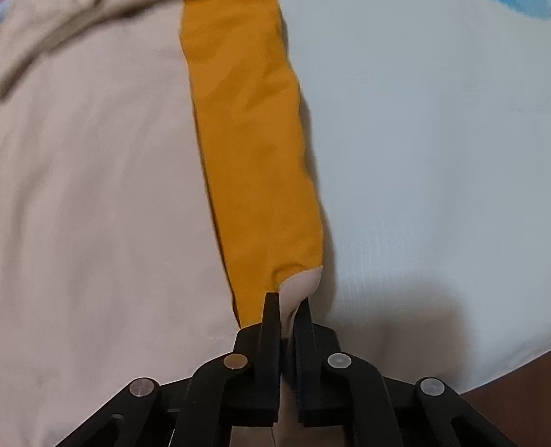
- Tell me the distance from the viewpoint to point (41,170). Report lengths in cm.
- about 21.2 centimetres
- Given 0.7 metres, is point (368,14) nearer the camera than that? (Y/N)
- Y
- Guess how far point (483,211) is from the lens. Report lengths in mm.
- about 197 millimetres
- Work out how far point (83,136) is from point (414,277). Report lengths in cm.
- about 28.5 centimetres
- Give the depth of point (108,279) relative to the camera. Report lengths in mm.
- about 178 millimetres
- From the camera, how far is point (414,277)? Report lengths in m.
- about 0.189 metres
